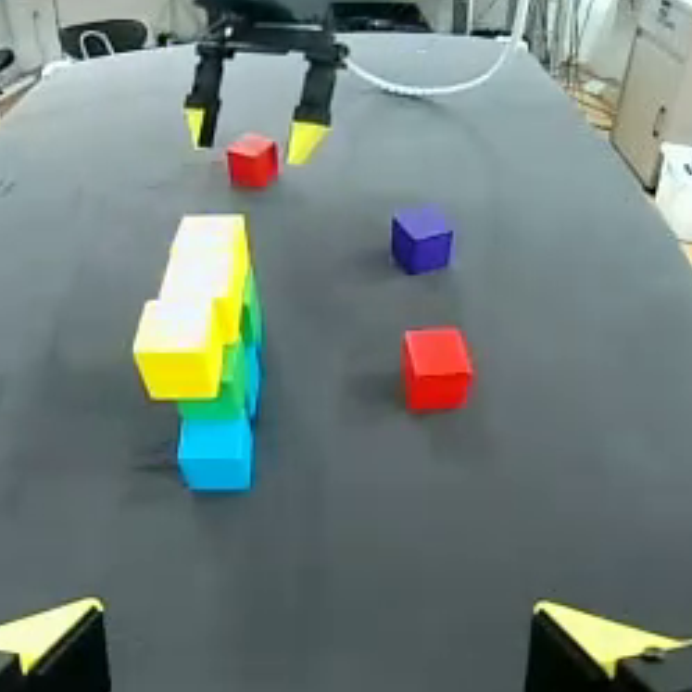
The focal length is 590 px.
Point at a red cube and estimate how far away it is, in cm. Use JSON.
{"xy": [434, 357], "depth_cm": 29.6}
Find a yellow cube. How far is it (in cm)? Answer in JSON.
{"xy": [173, 337], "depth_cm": 23.0}
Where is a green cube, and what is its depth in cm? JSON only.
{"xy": [229, 398], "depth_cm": 26.3}
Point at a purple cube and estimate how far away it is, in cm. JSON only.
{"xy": [421, 232], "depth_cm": 36.0}
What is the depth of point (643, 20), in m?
1.532
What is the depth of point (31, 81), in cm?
263.0
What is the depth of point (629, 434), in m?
0.296
